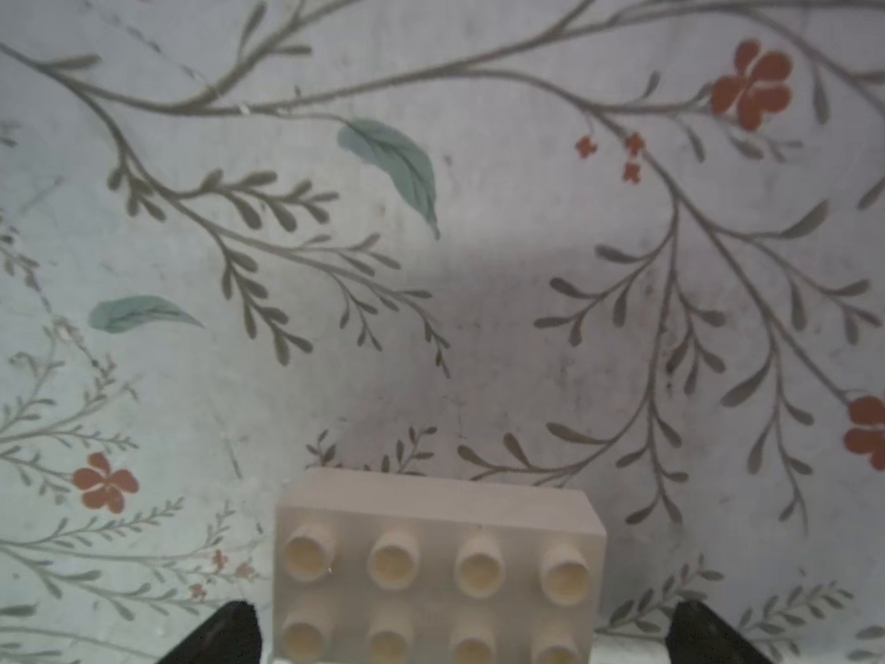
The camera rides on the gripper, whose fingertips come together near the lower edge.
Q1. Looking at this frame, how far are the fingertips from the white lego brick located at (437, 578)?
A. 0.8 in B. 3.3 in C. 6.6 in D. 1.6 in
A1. A.

